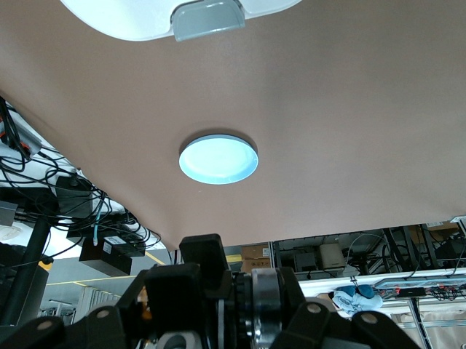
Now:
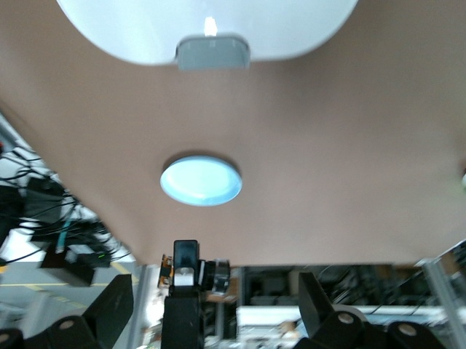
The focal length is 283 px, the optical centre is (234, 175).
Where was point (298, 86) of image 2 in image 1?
[302, 46]
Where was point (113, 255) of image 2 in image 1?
[146, 243]
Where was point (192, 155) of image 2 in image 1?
[206, 135]
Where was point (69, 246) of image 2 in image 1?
[104, 238]
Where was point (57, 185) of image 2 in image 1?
[84, 180]
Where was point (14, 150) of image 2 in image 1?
[40, 151]
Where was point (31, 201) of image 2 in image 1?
[63, 199]
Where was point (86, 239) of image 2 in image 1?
[118, 230]
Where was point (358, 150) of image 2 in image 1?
[374, 107]
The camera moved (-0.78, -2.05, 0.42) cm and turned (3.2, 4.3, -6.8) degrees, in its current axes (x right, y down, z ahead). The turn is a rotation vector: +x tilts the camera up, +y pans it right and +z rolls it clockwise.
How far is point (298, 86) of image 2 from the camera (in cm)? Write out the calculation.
Match in image 1: (302, 46)
Lens distortion: small
With the camera's turn undone = (302, 46) rotated by (-3.2, -4.3, 6.8) degrees = (292, 74)
Disparity in y = 74 - 86 = -12 px
Pixels from centre = 74 - 175 = -101 px
Depth = (focal length × move down - pixels from centre × move ahead) / disparity = (283 × (-2.05) - (-101) × 0.42) / (-12) = (-580.15 - (-42.42)) / (-12) = -537.73 / (-12) = 44.8 cm
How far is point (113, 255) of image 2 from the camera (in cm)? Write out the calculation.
Match in image 1: (146, 243)
Lens distortion: small
With the camera's turn undone = (146, 243) rotated by (-3.2, -4.3, 6.8) degrees = (112, 249)
Disparity in y = 249 - 255 = -6 px, too small to triangulate
Depth ≈ 105.0 cm
